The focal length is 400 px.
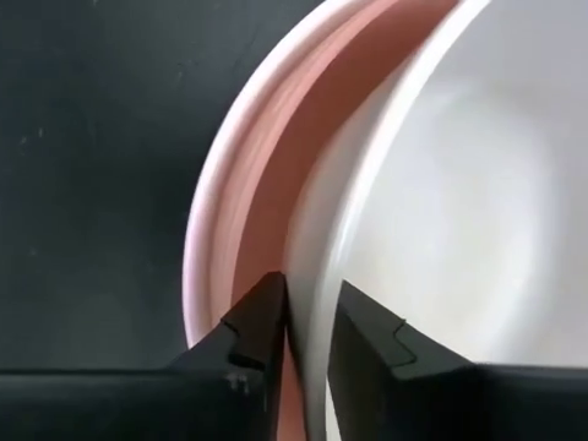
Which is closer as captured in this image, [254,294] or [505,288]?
[254,294]

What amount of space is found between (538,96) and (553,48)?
16mm

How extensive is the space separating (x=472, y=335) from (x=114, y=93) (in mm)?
166

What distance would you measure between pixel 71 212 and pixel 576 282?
0.196m

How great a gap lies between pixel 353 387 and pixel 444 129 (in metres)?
0.087

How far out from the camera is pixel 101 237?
155 millimetres

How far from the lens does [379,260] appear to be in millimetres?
131

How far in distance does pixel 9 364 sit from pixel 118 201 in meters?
0.078

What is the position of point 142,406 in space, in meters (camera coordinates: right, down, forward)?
(-0.013, 0.016, 0.033)

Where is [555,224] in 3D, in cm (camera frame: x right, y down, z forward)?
(9.7, 0.2, 15.6)

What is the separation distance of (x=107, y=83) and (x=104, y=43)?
1.5 cm

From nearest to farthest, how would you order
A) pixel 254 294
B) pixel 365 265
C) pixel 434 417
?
pixel 434 417 → pixel 254 294 → pixel 365 265

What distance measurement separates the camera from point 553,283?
0.160 m

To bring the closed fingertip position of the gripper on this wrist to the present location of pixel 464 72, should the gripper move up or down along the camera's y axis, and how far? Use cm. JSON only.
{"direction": "up", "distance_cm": 6.1}

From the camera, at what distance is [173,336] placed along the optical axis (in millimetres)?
169

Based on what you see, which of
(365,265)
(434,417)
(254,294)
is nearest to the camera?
(434,417)

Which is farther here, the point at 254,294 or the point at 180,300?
the point at 180,300

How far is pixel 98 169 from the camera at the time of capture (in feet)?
0.498

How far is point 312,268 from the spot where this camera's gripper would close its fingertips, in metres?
0.027

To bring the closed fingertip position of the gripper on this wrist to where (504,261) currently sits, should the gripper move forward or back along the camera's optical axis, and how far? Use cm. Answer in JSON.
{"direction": "forward", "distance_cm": 4.6}

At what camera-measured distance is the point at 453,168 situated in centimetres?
13.5

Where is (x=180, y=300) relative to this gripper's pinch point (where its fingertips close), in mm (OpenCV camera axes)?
(-50, 16, 59)

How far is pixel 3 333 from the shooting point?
0.145 m

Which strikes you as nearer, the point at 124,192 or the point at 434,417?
the point at 434,417

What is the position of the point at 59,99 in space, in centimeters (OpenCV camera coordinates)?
(-9.0, -4.6, 14.4)

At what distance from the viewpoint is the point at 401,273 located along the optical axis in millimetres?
136

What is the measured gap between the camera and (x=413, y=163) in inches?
5.01
